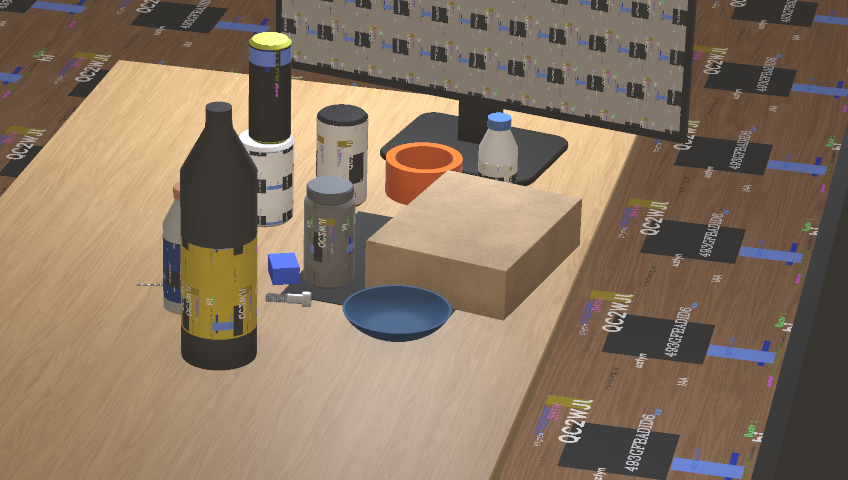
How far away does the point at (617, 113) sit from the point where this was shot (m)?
The point at (617, 113) sits about 4.1 m away.
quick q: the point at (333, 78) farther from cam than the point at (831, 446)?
Yes.
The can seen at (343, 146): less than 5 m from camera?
Yes.
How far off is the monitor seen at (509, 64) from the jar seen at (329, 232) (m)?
Around 0.5 m, point to point.
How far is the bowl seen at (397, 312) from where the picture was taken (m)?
It's about 3.7 m away.
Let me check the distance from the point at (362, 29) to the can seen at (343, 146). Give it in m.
Looks like 0.3 m.
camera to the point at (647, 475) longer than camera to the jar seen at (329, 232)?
Yes.
